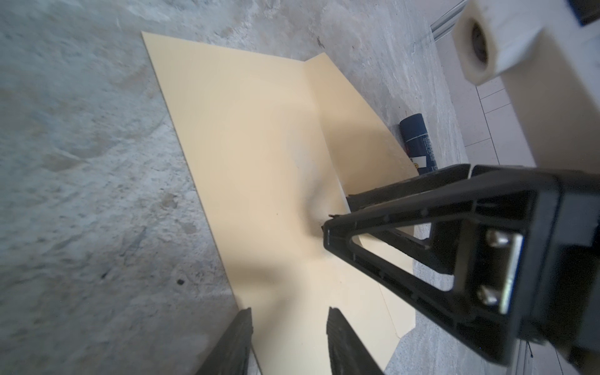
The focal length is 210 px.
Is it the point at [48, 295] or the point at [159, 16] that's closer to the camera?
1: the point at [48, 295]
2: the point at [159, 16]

1: the point at [48, 295]

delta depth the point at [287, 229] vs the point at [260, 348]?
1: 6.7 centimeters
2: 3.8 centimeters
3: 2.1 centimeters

3: 2.1 centimeters

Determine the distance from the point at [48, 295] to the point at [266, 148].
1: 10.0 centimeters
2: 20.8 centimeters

1: 10.0 centimeters

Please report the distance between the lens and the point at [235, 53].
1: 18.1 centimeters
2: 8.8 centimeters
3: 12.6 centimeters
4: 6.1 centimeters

3: 12.6 centimeters

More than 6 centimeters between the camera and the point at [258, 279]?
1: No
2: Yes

2: Yes

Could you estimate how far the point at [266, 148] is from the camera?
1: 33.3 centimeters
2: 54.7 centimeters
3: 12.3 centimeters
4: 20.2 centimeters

3: 12.3 centimeters

